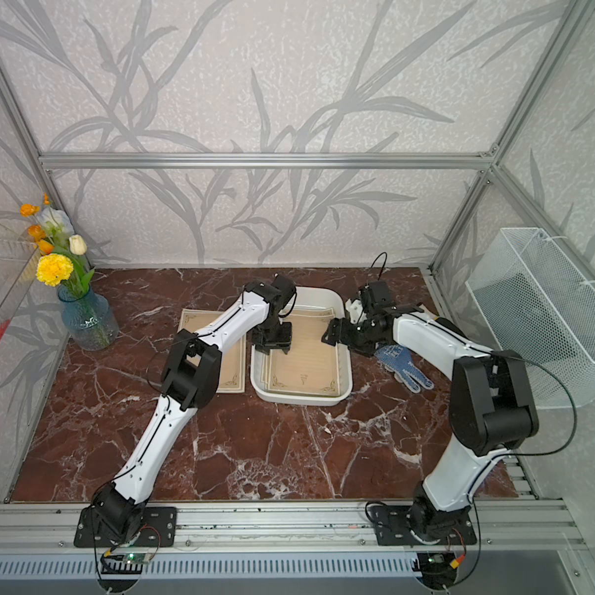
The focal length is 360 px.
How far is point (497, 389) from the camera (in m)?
0.545
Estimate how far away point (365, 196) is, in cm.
107.5
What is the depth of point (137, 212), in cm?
110.8
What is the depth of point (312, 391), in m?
0.941
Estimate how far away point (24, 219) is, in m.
0.943
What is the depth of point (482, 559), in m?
0.712
